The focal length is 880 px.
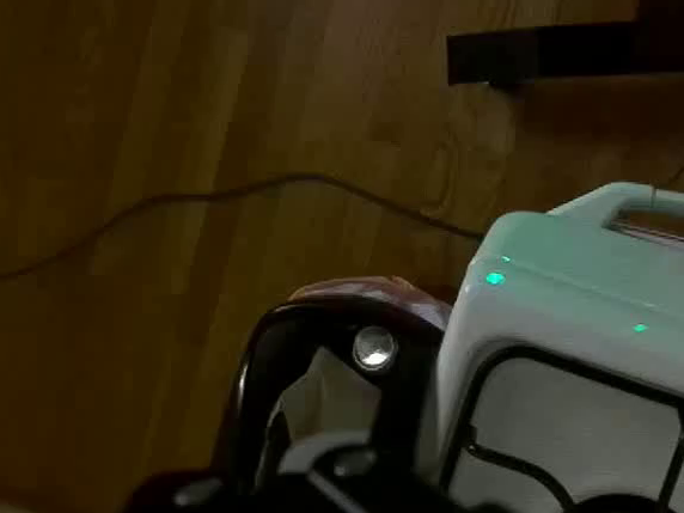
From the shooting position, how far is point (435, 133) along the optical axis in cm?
138.9

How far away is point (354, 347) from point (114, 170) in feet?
2.585

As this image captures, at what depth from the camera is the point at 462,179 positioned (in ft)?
4.530

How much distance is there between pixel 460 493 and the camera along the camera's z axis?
0.485 metres

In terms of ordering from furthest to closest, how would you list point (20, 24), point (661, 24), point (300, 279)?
point (20, 24), point (300, 279), point (661, 24)

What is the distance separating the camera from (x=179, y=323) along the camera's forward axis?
1551 millimetres

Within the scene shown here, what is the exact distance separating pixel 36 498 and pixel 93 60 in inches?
29.92

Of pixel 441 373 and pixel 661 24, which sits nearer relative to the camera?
pixel 441 373

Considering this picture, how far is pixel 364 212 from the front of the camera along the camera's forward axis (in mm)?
1437

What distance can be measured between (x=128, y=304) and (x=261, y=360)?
2.382ft

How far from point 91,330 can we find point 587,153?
89.3 centimetres

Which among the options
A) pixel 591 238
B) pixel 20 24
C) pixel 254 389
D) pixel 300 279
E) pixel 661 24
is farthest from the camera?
pixel 20 24

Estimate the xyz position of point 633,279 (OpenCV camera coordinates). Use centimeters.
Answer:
(17.0, 1.3, 49.5)

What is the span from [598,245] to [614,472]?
140mm

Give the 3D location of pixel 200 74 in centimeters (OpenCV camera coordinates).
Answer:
(-22.3, -29.5, 150.8)

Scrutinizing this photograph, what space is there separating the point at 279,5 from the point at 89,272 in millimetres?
556

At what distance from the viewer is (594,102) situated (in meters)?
1.305

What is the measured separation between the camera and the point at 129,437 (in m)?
1.585

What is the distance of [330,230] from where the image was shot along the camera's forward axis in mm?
1458

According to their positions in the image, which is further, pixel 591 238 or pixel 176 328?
pixel 176 328

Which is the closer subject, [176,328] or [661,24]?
[661,24]

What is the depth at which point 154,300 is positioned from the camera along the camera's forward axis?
5.128 feet

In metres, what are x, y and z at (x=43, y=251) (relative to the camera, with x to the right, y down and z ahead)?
(-0.498, -0.006, 1.620)
